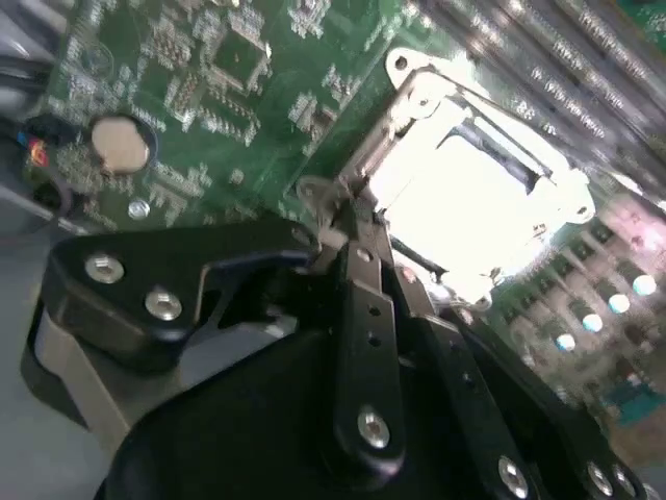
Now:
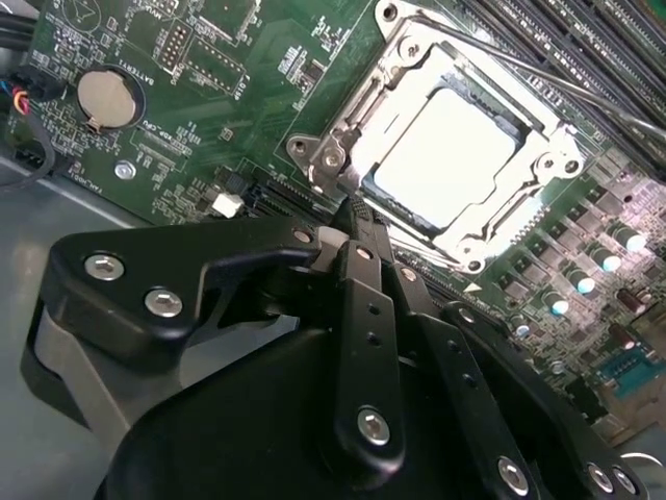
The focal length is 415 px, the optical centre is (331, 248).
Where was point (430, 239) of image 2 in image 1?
[437, 276]
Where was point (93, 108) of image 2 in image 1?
[107, 151]
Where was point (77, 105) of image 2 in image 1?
[92, 148]
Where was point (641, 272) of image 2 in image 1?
[647, 309]
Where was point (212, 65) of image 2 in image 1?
[223, 113]
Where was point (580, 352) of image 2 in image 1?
[583, 381]
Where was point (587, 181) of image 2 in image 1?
[595, 224]
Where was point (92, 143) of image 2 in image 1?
[106, 184]
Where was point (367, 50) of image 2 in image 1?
[378, 100]
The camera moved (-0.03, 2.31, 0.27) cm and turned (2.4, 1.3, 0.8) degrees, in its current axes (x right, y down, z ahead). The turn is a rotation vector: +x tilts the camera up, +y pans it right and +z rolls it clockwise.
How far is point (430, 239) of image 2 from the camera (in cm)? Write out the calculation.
Same point in image 1: (437, 276)
Lens distortion: small
Without the rotation = (437, 276) rotated by (-2.4, -1.3, -0.8) degrees = (428, 292)
Disparity in y = 292 - 239 = 53 px
Pixels from centre = 292 - 248 = 44 px
Depth = (focal length × move down - pixels from centre × move ahead) / disparity = (415 × 2.31 - 44 × 0.27) / 53 = (958.65 - 11.88) / 53 = 946.77 / 53 = 17.9 cm
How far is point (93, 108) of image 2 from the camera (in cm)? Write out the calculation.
Same point in image 1: (107, 151)
Lens distortion: small
Without the rotation = (107, 151) rotated by (-2.4, -1.3, -0.8) degrees = (95, 171)
Disparity in y = 171 - 108 = 63 px
Pixels from centre = 171 - 248 = -77 px
Depth = (focal length × move down - pixels from centre × move ahead) / disparity = (415 × 2.31 - (-77) × 0.27) / 63 = (958.65 - (-20.79)) / 63 = 979.44 / 63 = 15.5 cm
